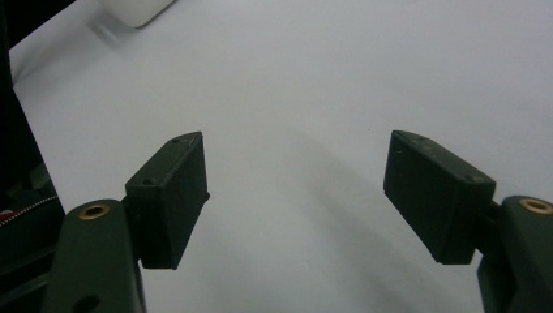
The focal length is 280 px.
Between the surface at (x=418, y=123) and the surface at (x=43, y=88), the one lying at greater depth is the surface at (x=43, y=88).
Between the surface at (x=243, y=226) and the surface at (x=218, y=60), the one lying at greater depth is the surface at (x=218, y=60).
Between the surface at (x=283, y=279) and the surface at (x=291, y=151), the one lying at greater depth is the surface at (x=291, y=151).
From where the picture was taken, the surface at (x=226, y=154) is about 199 millimetres away.
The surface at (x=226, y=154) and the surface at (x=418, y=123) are 124 millimetres apart.
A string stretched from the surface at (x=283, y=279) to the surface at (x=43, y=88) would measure 381 millimetres.
